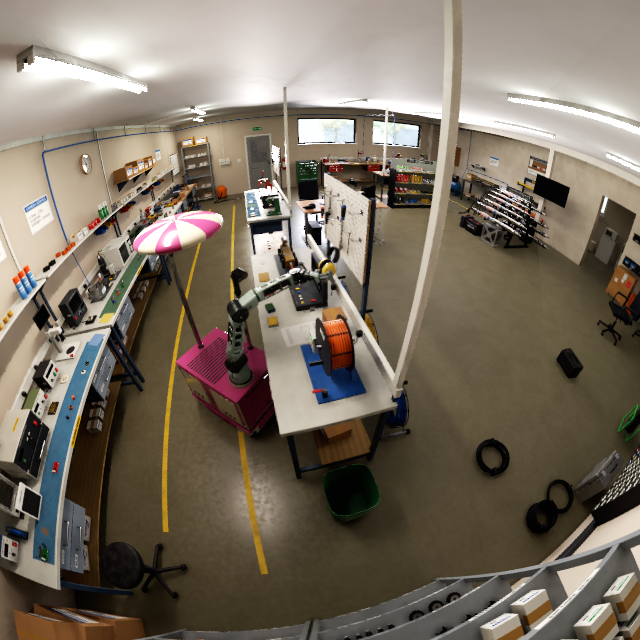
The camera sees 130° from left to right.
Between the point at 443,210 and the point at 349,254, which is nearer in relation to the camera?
the point at 443,210

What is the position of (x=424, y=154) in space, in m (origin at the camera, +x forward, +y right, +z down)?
(9.323, 4.129, -6.539)

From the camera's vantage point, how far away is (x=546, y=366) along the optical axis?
279.2cm

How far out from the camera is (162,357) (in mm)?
3040

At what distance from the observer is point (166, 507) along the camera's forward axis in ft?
5.635

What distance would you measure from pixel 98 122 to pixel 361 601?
5535 millimetres

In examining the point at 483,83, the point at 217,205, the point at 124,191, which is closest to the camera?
the point at 483,83

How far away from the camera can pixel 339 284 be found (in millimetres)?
2265

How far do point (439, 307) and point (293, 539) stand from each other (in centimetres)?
335.3

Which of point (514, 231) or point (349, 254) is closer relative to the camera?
point (349, 254)

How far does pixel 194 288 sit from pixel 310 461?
328.5cm

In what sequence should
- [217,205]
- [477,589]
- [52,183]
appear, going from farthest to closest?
[217,205] > [52,183] > [477,589]

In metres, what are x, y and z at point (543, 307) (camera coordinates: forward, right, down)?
(3.765, 3.809, -0.213)

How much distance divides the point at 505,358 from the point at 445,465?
1.707 metres

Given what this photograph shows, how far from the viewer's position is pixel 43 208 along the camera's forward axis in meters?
1.713

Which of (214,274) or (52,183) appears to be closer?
(52,183)

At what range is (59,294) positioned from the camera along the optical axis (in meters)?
2.056

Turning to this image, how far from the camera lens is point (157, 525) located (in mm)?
1579

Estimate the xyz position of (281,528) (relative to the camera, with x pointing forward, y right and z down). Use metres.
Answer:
(1.689, -0.286, 1.548)

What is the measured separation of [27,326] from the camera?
1.518m

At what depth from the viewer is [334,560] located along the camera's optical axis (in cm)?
149.3

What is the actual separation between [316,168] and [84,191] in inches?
305.97

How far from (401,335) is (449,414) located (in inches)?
46.32
